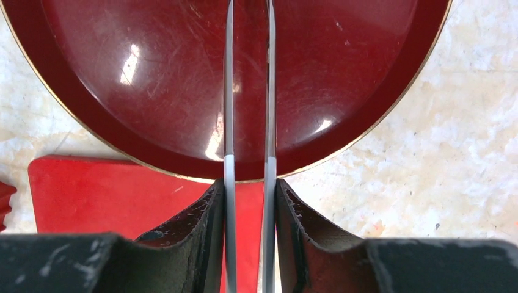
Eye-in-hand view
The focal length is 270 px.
end effector approach offset of the red board at <98, 195>:
1.4 inches
lateral correction for the red board at <98, 195>:
left
